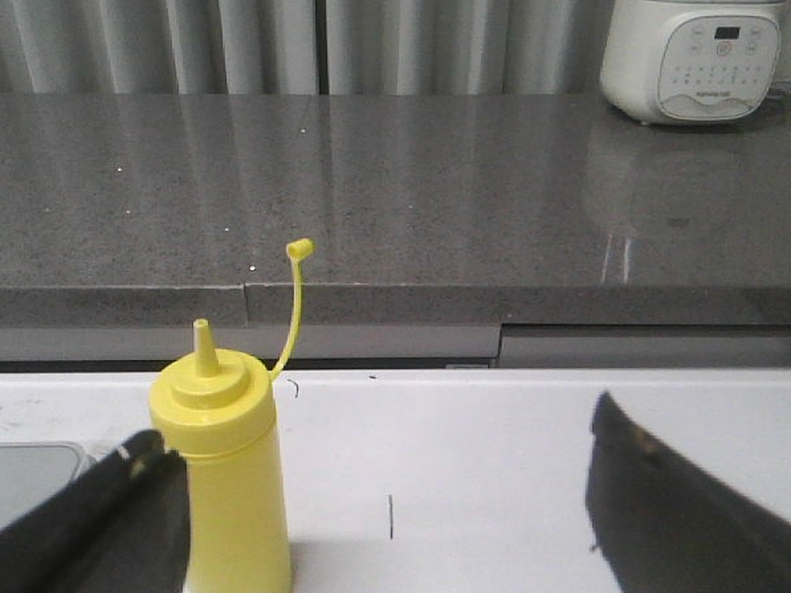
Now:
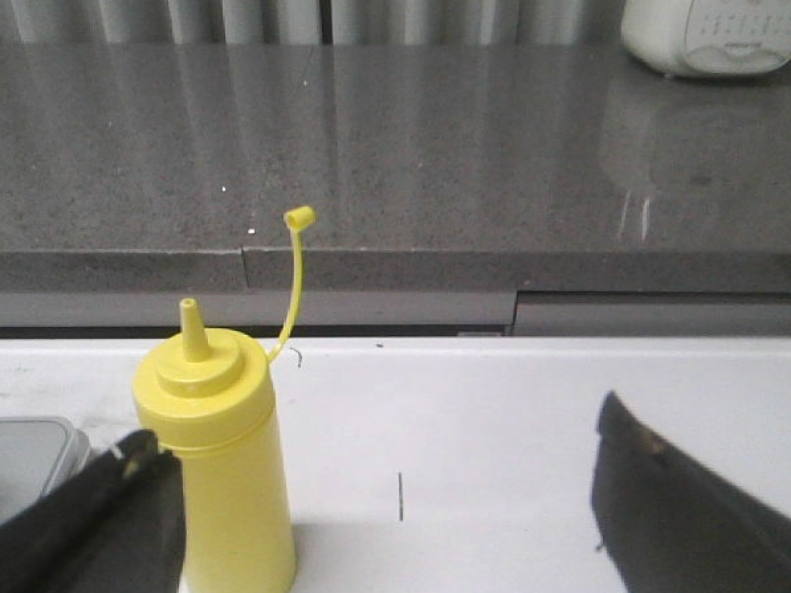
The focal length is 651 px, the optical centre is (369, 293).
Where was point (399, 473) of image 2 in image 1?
[390, 495]
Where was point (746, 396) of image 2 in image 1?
[718, 422]
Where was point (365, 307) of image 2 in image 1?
[358, 340]
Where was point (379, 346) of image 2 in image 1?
[371, 377]
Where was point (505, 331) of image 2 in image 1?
[491, 363]
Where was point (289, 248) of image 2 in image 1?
[288, 281]
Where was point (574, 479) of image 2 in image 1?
[555, 500]
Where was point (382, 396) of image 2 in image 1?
[375, 423]
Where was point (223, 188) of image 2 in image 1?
[226, 229]
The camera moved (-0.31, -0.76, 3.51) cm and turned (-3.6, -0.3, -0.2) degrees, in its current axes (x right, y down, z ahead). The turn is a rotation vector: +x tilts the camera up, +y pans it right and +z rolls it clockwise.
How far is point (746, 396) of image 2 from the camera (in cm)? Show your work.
Match in image 1: (718, 422)
Lens distortion: small
With the camera's turn undone = (718, 422) rotated by (3.6, 0.3, 0.2) degrees = (718, 381)
Parallax in x = 718 − 746 = -28 px
Pixels from centre = 718 − 369 = 349 px
Depth = (focal length × move right − pixels from centre × move ahead) / parallax = (651 × (-0.31) − 349 × 3.51) / (-28) = (-201.81 − 1224.99) / (-28) = -1426.8 / (-28) = 51.0 cm
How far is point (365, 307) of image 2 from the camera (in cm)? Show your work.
Match in image 1: (358, 340)
Lens distortion: small
With the camera's turn undone = (358, 340) rotated by (3.6, 0.3, 0.2) degrees = (361, 299)
Parallax in y = 299 − 307 = -8 px, too small to triangulate
Estimated depth ≈ 56.1 cm
